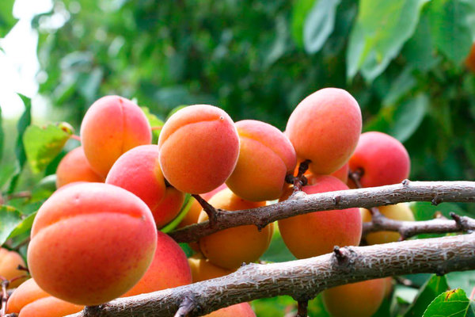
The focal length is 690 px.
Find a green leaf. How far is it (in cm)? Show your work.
Location: (43, 145)
Edges: (29, 163), (58, 127)
Size in the image = √((58 − 29)² + (163 − 127)²) = 46 px
Real size ≈ 2.8 cm
Distance = focal length × real size ÷ size in the image = 690 × 2.8 ÷ 46 = 42.0 cm
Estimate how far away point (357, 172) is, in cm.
38.7
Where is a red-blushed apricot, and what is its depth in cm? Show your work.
Location: (91, 243)
Edges: (32, 275), (150, 210)
Size in the image = √((150 − 32)² + (275 − 210)²) = 135 px
Real size ≈ 4.9 cm
Distance = focal length × real size ÷ size in the image = 690 × 4.9 ÷ 135 = 25.0 cm
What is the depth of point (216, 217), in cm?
31.1
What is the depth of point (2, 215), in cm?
37.1
